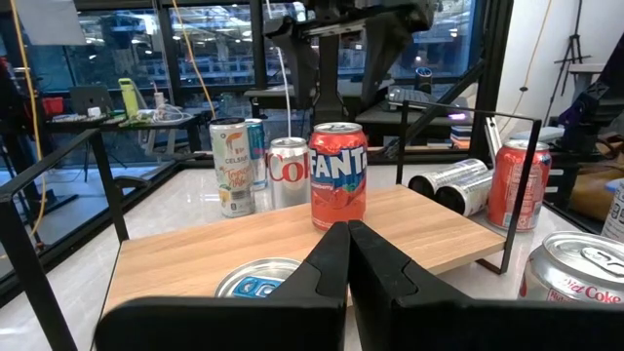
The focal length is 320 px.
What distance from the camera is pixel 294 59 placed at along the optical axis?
0.360 m

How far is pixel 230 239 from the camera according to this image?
0.372 m

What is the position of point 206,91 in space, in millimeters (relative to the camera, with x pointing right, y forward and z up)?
(-1134, 3280, 912)

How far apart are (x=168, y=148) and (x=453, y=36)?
10.258 feet

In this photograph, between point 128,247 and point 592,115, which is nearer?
point 128,247

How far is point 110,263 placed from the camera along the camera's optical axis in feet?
1.337

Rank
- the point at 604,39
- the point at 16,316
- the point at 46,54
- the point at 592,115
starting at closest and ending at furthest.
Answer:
the point at 16,316 < the point at 592,115 < the point at 604,39 < the point at 46,54

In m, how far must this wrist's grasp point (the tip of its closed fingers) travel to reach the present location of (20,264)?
0.176

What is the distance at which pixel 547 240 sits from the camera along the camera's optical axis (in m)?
0.202

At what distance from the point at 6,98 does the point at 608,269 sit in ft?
8.814

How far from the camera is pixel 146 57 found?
321.8cm

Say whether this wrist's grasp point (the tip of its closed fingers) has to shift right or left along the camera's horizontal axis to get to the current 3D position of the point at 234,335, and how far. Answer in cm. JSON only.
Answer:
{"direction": "left", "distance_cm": 1.9}

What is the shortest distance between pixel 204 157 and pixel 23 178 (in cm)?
67.5

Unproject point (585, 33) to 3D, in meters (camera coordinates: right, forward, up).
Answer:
(2.430, 2.810, 1.303)

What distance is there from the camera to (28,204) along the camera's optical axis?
2433 millimetres

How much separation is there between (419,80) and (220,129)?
89.41 inches

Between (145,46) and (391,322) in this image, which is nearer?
(391,322)

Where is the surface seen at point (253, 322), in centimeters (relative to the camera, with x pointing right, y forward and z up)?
(-0.7, 3.6, -1.6)

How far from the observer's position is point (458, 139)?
0.871 m

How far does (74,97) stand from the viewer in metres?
2.353

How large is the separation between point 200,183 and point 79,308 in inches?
14.75

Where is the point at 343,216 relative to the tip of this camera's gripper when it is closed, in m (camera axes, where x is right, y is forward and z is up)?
(0.023, 0.256, -0.025)

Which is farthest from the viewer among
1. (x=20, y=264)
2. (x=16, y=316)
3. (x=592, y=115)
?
(x=592, y=115)

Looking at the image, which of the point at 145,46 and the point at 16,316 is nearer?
the point at 16,316

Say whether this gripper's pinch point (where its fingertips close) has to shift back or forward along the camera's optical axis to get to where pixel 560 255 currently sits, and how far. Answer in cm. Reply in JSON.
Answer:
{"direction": "forward", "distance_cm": 7.8}

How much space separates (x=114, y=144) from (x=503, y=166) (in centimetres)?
356.7

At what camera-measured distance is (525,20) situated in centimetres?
277.6
